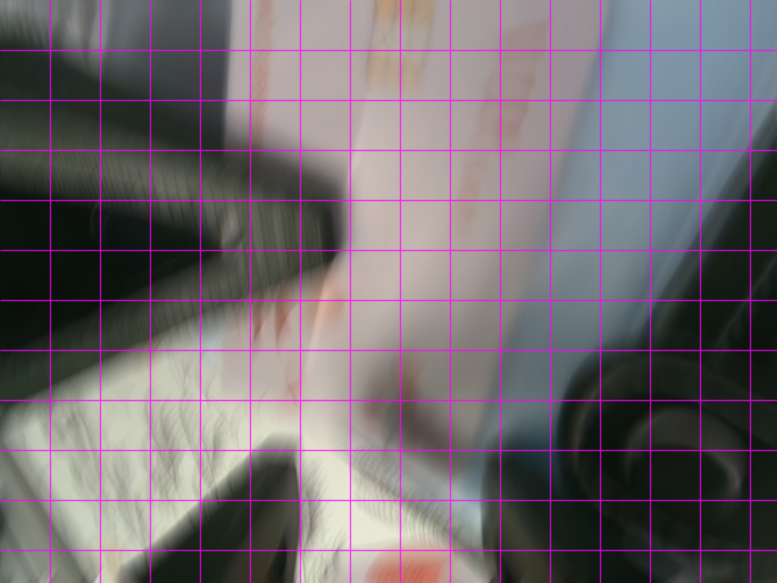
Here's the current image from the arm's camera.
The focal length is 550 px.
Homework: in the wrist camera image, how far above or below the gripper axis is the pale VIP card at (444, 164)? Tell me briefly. Target offset 51 mm up.
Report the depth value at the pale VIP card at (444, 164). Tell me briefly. That's 85 mm.
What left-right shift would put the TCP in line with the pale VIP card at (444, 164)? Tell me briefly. About 6 mm to the right.
